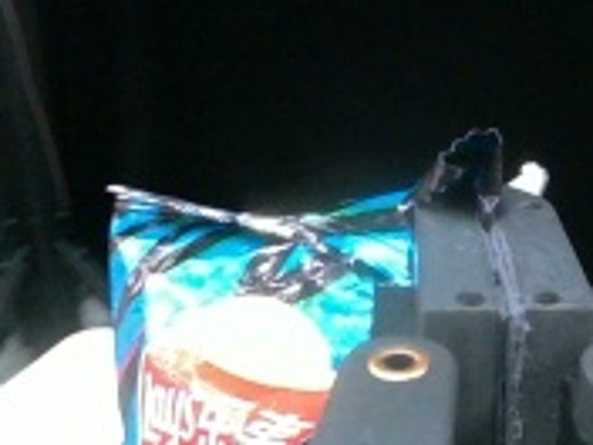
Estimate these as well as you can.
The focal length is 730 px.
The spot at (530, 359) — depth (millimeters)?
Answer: ~80 millimeters
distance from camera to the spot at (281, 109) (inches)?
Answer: ~56.7 inches
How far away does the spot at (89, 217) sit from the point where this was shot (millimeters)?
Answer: ~1656 millimeters
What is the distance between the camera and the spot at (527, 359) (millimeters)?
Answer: ~81 millimeters
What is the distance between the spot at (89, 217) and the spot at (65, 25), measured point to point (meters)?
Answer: ~0.412 meters
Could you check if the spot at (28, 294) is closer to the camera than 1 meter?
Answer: Nope
